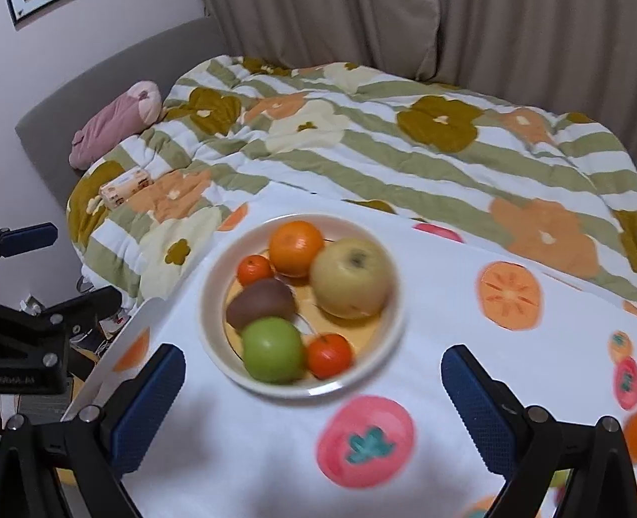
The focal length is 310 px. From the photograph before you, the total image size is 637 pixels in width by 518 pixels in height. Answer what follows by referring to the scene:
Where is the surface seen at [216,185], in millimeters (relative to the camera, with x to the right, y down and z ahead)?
(-276, -201, 786)

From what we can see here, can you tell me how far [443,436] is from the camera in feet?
0.679

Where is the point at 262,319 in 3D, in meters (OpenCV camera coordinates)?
(-0.046, 0.049, 0.245)

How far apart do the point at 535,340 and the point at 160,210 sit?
0.815 meters

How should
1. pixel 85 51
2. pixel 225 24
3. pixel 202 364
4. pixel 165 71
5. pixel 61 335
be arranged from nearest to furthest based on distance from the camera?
pixel 61 335 → pixel 202 364 → pixel 85 51 → pixel 165 71 → pixel 225 24

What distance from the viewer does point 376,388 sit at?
243mm

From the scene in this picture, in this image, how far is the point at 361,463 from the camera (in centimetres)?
20.5

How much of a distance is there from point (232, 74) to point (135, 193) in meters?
0.701

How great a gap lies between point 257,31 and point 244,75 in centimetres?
34.4

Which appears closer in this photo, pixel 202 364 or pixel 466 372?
pixel 466 372

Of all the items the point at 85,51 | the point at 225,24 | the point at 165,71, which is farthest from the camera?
the point at 225,24

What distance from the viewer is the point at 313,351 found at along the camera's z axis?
0.774 feet

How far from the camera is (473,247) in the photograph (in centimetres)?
32.7

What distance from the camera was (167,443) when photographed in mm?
222

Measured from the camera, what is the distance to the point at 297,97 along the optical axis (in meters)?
0.962

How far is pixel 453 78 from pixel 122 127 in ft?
4.020

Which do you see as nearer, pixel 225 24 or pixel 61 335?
pixel 61 335

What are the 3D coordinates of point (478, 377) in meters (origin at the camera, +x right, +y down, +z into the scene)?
(0.051, 0.037, 0.083)

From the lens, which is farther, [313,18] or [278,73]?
[278,73]

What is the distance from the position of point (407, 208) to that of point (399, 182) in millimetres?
92

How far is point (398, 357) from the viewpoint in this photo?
0.258m

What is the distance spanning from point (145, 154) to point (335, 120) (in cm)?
60.4

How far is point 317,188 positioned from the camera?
713 millimetres
